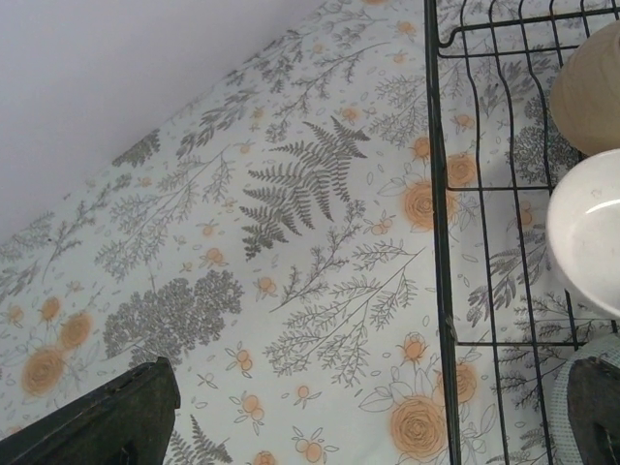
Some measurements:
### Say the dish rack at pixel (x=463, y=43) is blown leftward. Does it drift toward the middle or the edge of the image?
the middle

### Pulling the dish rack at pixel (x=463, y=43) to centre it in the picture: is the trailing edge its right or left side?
right

